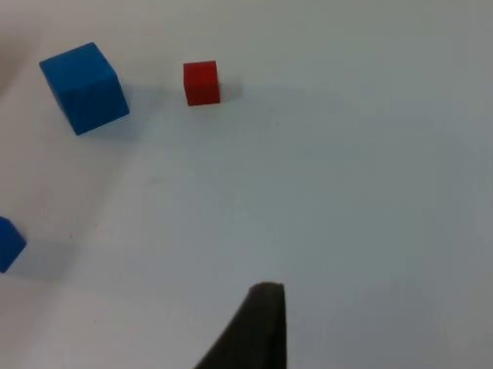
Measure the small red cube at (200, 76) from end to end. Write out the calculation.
True size ≈ 3.9 cm
Opposite edges: (199, 61), (203, 104)
Apparent size = √((203 - 199)² + (104 - 61)²) = 43 px
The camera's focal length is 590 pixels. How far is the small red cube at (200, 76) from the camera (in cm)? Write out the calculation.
Distance from the camera = focal length × true size / apparent size = 590 × 3.9 / 43 = 53.5 cm
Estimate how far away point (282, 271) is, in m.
0.440
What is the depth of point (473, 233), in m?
0.464
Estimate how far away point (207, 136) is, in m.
0.526
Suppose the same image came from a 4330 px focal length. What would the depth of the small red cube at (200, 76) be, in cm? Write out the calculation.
Distance from the camera = focal length × true size / apparent size = 4330 × 3.9 / 43 = 392.7 cm
